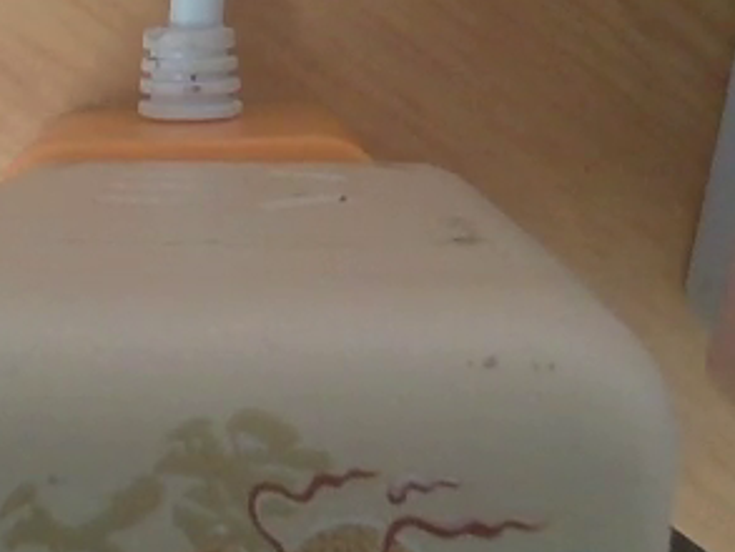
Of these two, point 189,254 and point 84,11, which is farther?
point 84,11

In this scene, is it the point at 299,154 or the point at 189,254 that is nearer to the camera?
the point at 189,254

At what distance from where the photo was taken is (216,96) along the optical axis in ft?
0.42

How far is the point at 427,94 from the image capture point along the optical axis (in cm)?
14.4

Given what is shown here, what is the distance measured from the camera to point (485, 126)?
14.6cm

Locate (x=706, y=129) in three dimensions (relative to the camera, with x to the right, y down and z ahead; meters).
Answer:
(0.049, -0.022, 0.152)

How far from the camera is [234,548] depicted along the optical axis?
5.8 cm

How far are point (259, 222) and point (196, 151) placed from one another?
31mm

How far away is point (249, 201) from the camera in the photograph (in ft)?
0.28

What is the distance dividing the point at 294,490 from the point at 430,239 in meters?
0.02

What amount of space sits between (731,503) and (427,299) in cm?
12.4

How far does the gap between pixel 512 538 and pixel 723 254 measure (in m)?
0.10

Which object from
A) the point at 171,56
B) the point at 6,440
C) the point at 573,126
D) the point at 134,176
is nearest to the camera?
the point at 6,440

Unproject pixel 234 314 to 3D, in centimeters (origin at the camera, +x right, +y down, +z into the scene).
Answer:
(-0.8, 0.2, 6.0)

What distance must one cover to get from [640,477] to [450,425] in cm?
1.2

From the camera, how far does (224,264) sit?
6.7 centimetres

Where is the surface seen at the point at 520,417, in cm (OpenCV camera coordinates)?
(0.8, 0.8, 5.9)

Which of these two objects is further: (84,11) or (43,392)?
(84,11)

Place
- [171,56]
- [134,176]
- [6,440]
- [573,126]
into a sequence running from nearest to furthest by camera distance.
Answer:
[6,440]
[134,176]
[171,56]
[573,126]

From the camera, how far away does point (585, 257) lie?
0.506 ft

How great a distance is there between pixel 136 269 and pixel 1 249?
0.01 meters

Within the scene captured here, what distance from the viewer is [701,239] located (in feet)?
0.50

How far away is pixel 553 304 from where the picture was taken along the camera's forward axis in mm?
64
